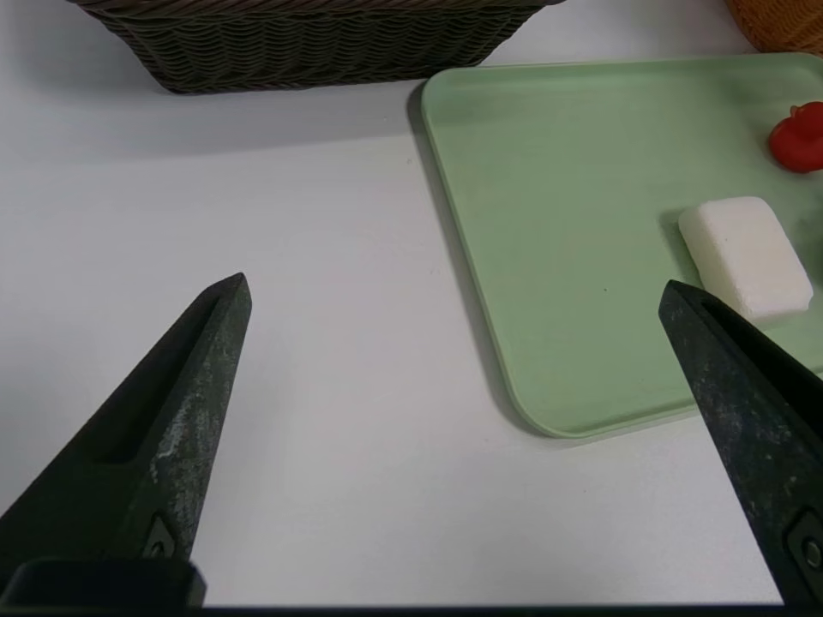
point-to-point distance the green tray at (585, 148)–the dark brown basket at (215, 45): 0.255 m
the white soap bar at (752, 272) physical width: 0.063 m
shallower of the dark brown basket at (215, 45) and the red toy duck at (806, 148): the dark brown basket
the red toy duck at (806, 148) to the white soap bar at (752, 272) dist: 0.142 m
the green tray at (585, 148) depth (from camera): 0.399 m
